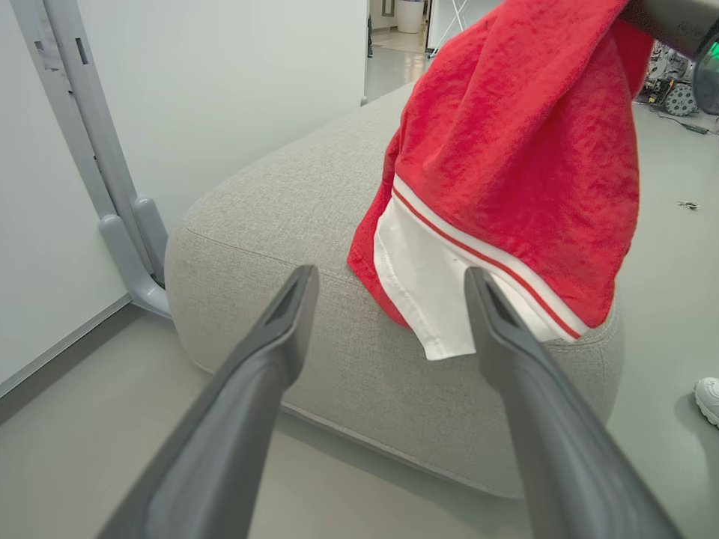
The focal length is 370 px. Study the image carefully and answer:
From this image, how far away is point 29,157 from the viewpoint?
50.8 cm

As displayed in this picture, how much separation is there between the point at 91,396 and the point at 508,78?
74.8 cm

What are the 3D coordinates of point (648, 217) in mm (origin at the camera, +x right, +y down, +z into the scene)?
(1019, -183, 1194)

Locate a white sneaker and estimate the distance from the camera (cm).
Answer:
(718,405), 57.6 cm

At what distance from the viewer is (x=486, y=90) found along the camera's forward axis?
0.19 m

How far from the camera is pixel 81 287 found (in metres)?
0.63

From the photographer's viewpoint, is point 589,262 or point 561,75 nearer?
point 561,75

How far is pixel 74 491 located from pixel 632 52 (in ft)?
2.48

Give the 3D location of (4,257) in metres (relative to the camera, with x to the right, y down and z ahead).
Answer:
(-0.497, -0.017, 0.515)

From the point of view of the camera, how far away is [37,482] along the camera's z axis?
51.2 centimetres

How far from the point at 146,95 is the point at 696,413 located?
3.730 feet

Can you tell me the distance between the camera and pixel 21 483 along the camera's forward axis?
50.9 cm

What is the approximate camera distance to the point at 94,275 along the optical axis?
64.4 centimetres

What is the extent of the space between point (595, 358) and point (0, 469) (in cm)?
78.4

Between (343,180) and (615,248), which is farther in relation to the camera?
(343,180)

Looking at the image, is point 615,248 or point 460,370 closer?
point 615,248

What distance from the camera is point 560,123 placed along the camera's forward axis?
183mm

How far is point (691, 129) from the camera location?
216.3 cm
